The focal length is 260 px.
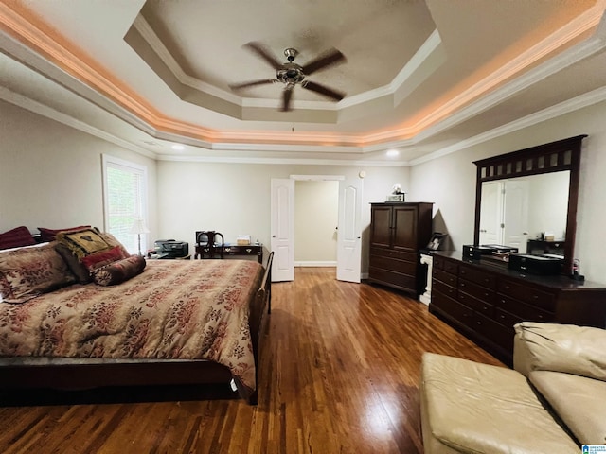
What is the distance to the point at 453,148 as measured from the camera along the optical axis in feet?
13.5

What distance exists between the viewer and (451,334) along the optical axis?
10.2ft

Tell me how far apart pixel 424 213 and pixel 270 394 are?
364cm

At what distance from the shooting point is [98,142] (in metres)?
3.39

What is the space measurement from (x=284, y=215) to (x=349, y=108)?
237 centimetres

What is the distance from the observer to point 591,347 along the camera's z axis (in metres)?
1.44

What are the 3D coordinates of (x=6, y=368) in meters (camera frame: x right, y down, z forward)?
(-2.10, 1.00, 1.83)

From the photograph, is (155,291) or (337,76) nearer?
(155,291)

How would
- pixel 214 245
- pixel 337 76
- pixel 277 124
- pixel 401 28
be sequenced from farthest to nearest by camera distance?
pixel 214 245 > pixel 277 124 > pixel 337 76 > pixel 401 28

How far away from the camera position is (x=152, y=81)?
259 cm

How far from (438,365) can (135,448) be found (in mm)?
1964

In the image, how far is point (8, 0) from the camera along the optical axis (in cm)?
162

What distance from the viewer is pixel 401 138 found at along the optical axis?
13.5 ft

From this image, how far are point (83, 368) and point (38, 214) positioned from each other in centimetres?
173

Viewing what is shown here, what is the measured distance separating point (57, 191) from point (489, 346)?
4.89 metres

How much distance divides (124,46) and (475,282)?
13.3ft

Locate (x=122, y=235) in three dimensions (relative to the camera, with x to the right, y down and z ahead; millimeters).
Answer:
(-2802, 125, 4004)

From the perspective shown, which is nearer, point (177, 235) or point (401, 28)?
point (401, 28)

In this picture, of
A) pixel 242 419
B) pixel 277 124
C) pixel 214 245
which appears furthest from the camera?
pixel 214 245

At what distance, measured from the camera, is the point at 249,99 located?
3.54 metres

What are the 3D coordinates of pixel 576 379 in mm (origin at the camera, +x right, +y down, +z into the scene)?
(1451, 812, 1369)

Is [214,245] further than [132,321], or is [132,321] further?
[214,245]

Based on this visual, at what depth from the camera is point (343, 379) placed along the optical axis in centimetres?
226
